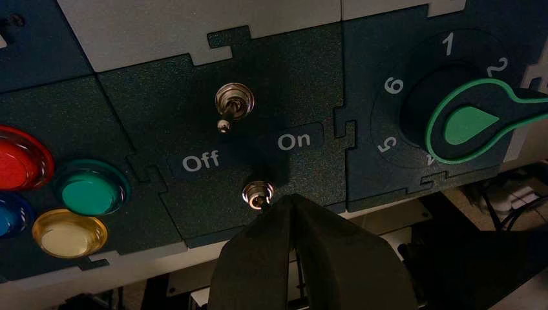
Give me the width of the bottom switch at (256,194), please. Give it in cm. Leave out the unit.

1.7

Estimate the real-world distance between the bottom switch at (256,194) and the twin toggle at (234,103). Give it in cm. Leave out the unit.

5.1

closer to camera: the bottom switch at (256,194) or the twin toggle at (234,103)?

twin toggle

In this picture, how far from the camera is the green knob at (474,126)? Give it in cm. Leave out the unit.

12.4

